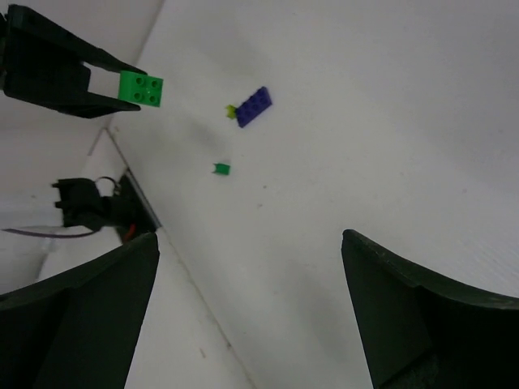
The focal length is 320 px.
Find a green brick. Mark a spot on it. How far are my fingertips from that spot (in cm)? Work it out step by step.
Where the fingertips would meet: at (249, 238), depth ~ 14.9 cm
Green brick: at (138, 88), depth ~ 34.7 cm
Forward = object depth - fingertip depth = 34.7 - 14.9 = 19.8 cm
Right of the fingertips ~ -12.9 cm
Down from the fingertips ~ -13.7 cm
Straight-line distance = sqrt(forward**2 + right**2 + down**2) = sqrt(19.8**2 + (-12.9)**2 + (-13.7)**2) = 27.3 cm
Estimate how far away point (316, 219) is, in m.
0.392
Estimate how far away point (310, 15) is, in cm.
43.5
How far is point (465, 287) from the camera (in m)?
0.082
